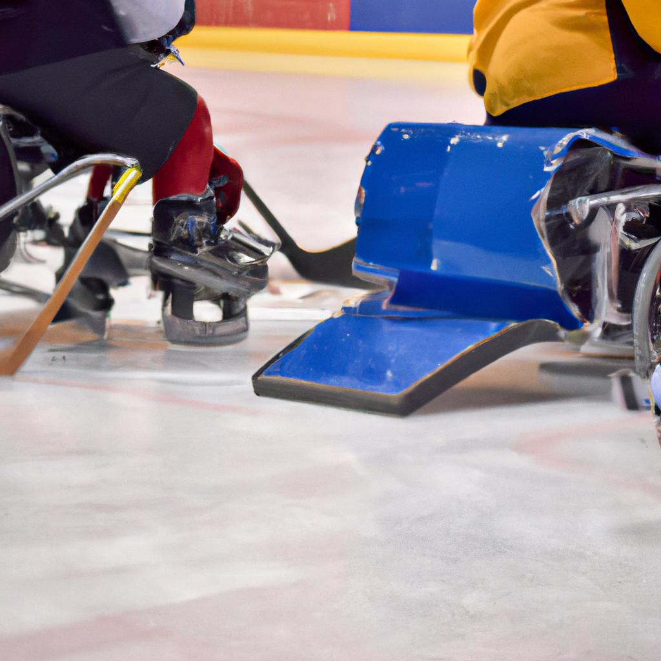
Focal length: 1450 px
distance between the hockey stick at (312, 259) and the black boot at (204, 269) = 0.71 m.
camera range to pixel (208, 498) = 2.01 m.
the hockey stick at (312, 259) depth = 3.44 m.
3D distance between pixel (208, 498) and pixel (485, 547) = 0.39 m.
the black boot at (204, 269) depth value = 2.75 m.
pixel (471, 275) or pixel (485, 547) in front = Pixel (485, 547).
